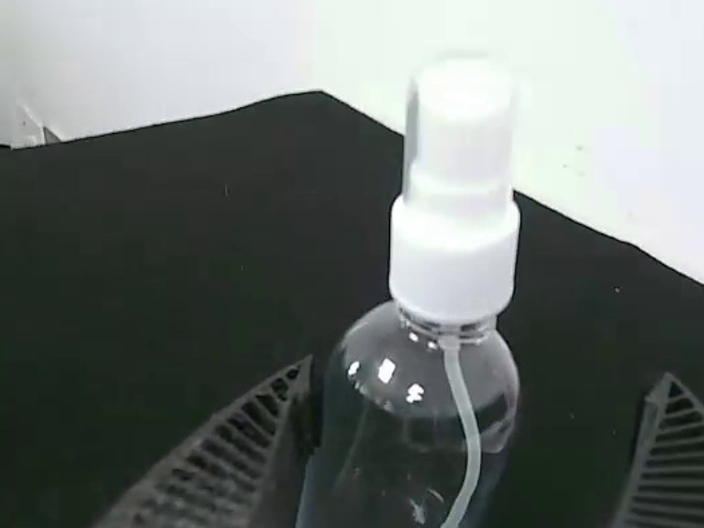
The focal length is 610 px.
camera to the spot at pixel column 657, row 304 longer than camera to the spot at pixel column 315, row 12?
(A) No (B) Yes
(A) No
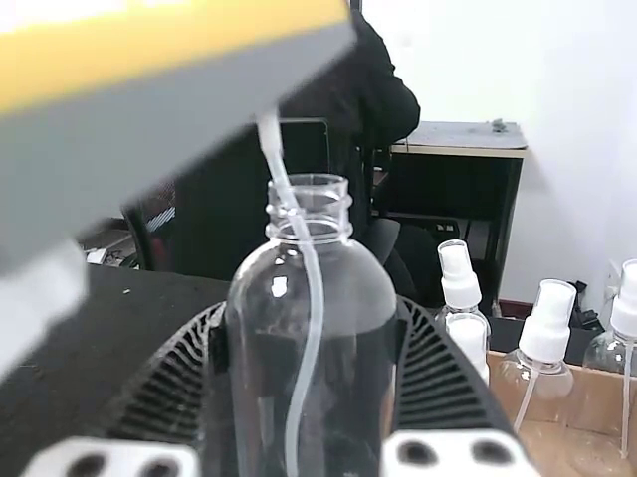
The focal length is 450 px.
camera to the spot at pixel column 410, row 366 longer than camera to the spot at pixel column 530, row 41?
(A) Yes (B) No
(B) No
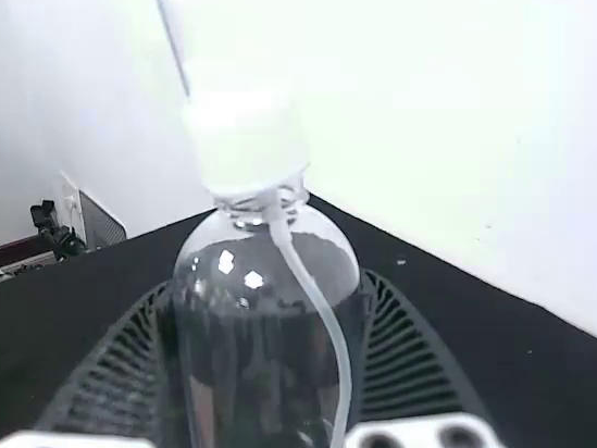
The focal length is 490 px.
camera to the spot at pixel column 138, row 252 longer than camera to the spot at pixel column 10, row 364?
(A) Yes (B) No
(A) Yes
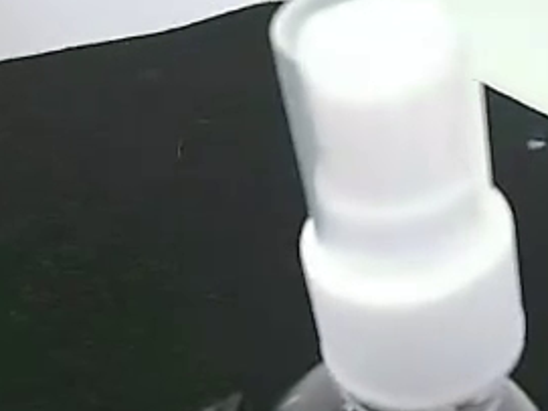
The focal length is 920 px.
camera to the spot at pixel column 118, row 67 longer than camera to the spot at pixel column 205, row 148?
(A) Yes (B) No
(A) Yes
